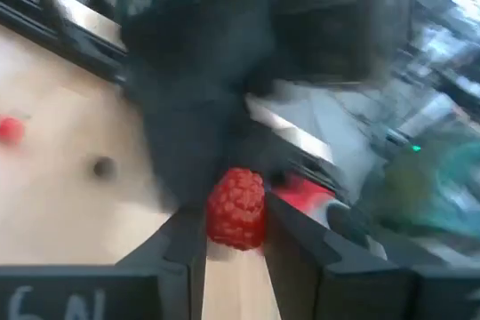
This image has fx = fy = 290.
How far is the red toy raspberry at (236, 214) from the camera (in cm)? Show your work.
Real size ≈ 2.8 cm
Edges: (236, 168), (236, 247)
Apparent size = 247 - 168 = 79 px
Depth = focal length × real size / apparent size = 290 × 2.8 / 79 = 10.3 cm
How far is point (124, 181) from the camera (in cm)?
31.9
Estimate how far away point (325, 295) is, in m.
0.06
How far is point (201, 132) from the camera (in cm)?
11.4
